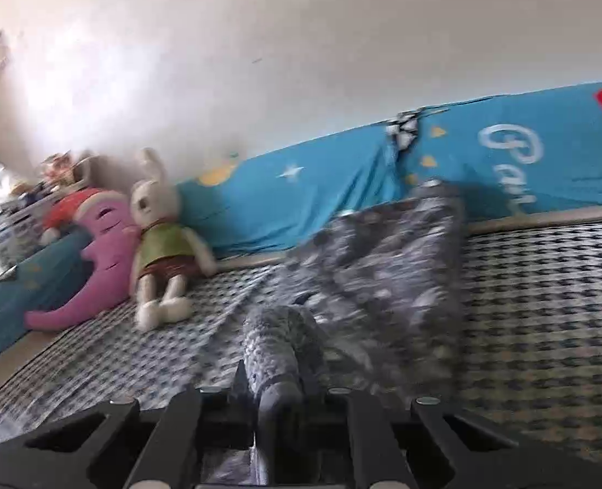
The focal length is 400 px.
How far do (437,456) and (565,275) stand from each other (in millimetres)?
374

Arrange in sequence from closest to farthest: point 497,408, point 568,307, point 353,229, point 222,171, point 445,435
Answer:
point 445,435, point 497,408, point 568,307, point 353,229, point 222,171

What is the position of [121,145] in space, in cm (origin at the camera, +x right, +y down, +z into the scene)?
(-44.9, -25.9, 95.5)

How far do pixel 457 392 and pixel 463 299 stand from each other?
0.436ft

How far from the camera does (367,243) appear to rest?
0.463 m

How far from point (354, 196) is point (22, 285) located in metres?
0.654

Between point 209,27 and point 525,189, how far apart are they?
637mm

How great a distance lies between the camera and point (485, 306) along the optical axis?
1.197 feet

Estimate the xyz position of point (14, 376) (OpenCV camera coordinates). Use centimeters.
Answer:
(-50.8, 22.9, 57.4)

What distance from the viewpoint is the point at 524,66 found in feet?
1.673

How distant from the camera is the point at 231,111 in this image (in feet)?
2.555

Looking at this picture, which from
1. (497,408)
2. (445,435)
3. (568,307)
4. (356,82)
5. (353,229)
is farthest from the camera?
(356,82)

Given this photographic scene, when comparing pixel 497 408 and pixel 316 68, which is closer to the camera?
pixel 497 408

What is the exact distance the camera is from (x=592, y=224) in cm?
41.2

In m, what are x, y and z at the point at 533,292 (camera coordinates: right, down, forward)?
(0.226, 0.042, 0.351)

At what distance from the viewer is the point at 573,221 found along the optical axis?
435 millimetres

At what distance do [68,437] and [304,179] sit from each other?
622 mm

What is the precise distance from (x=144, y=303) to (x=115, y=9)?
71.7cm

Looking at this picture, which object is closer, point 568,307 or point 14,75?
point 568,307

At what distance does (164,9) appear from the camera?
29.37 inches

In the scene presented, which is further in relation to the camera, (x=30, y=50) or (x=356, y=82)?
(x=30, y=50)

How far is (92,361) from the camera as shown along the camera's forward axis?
0.548 metres

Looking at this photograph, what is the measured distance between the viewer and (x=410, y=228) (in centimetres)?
45.4
